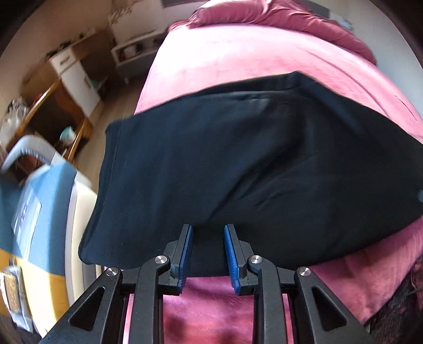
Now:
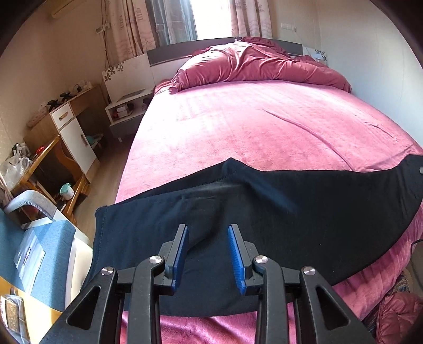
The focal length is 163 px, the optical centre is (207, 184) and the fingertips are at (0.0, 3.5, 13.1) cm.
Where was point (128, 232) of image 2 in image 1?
[160, 146]
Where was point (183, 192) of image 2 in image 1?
[247, 93]
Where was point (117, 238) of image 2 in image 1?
[140, 155]
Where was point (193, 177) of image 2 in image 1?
[252, 83]
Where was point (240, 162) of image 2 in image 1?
[308, 78]
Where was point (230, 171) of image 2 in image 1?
[299, 83]
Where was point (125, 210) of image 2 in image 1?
[153, 117]
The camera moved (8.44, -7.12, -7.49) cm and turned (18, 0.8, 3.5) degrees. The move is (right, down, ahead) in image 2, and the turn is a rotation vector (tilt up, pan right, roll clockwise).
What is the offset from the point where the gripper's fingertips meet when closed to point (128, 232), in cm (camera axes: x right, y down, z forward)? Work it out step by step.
In image 1: (160, 146)
Lens distortion: too large to triangulate
Estimated depth: about 25.1 cm
Right of the camera: about -13.8 cm
Down from the camera: about 8.5 cm
Offset = (right, down, depth) - fingertips = (-13.8, 8.5, 25.1) - (0.0, 3.5, 13.1) = (-13.8, 5.0, 12.0) cm
Between the fingers? no
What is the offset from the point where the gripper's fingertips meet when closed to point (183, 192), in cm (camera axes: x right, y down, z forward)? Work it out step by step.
In image 1: (247, 93)
Lens distortion: large, but it mostly cancels out here
Without the rotation = (247, 93) rotated by (-18, -0.8, -3.5) degrees = (237, 150)
Disparity in x = 237 - 183 = 54 px
Pixels from centre = 237 - 207 = 30 px
Depth = (focal length * move right - pixels from centre * move ahead) / disparity = (163 * 8.44 - 30 * (-7.49)) / 54 = (1375.72 - (-224.7)) / 54 = 1600.42 / 54 = 29.6 cm
Right of the camera: about -4.3 cm
Down from the camera: about 1.6 cm
Offset = (right, down, depth) - fingertips = (-4.3, 1.6, 29.6) - (0.0, 3.5, 13.1) = (-4.3, -1.9, 16.5) cm
Between the fingers? no
